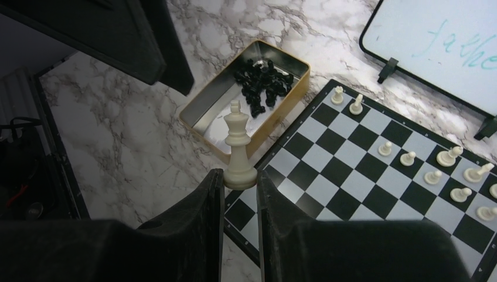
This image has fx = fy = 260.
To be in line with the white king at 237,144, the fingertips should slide 0.001 m to the left.
